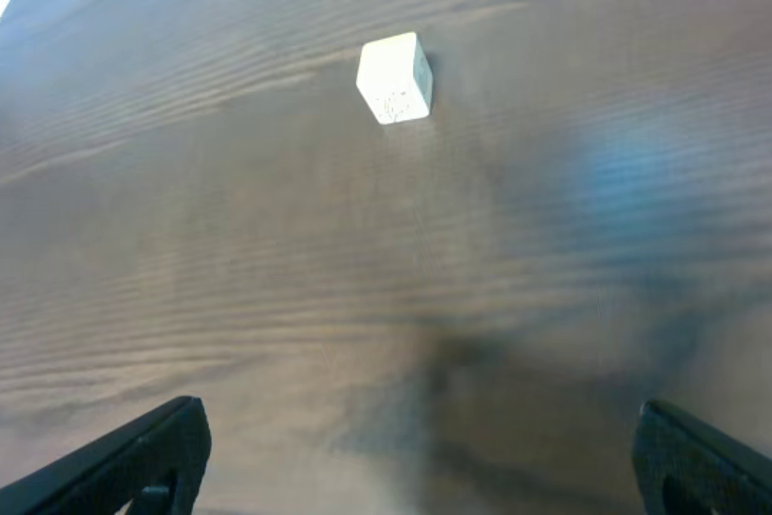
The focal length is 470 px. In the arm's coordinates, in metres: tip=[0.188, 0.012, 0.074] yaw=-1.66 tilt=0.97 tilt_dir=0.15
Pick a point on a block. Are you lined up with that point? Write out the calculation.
Block: pixel (395, 73)
Going straight down, the gripper lands at: (490, 453)
Offset right in the picture ≈ -0.029 m
Offset up in the picture ≈ 0.169 m
Picture right, in the arm's axes = (cos(yaw), sin(yaw)) = (cos(-1.66), sin(-1.66)) = (-0.089, -0.996)
Picture up, in the arm's axes = (-sin(yaw), cos(yaw)) = (0.996, -0.089)
Move = offset right × picture right + offset up × picture up = -0.029 × (-0.089, -0.996) + 0.169 × (0.996, -0.089) = (0.171, 0.014) m
Goal = tip + move = (0.188, 0.012) + (0.171, 0.014) = (0.359, 0.026) m
Length of the move = √(0.171² + 0.014²) = 0.172 m
Lined up (within 0.02 m)? 0.172 ≥ 0.02, so no
